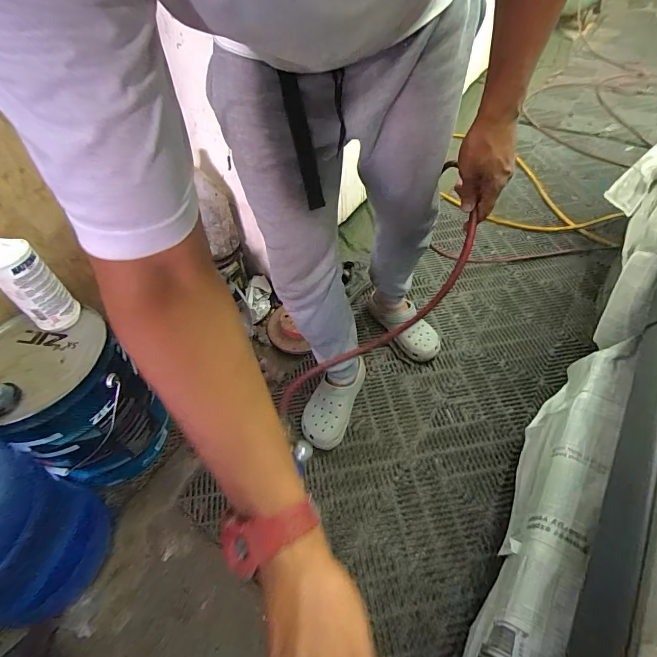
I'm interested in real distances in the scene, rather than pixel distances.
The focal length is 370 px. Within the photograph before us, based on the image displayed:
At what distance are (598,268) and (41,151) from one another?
1.496 meters

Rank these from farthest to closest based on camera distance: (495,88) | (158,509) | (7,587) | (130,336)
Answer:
(158,509)
(7,587)
(495,88)
(130,336)

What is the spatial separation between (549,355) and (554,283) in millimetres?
314

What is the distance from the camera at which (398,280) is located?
3.399ft

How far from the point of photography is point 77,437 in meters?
0.714

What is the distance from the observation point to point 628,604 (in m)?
0.405

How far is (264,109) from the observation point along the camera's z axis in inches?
19.39

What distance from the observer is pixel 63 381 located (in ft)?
2.196

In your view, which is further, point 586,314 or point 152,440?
point 586,314

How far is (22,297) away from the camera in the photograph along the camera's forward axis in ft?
2.178

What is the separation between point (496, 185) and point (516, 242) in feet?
3.434

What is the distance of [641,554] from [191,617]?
774 mm

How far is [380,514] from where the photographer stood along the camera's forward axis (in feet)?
2.801

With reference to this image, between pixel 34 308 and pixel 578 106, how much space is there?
2.663 meters

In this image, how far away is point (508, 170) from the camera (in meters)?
0.507

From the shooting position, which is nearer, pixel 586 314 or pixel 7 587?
pixel 7 587

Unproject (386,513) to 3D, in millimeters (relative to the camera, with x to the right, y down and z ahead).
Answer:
(130, 419, 854)

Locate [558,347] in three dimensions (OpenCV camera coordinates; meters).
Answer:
(0.675, 0.053, 1.115)

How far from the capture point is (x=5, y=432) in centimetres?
64.0

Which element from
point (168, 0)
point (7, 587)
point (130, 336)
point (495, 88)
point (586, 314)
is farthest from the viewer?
point (586, 314)

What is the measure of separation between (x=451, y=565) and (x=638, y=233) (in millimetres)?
996

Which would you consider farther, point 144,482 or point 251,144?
point 144,482

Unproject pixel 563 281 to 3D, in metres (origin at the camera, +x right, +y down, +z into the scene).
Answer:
(0.798, -0.163, 1.286)
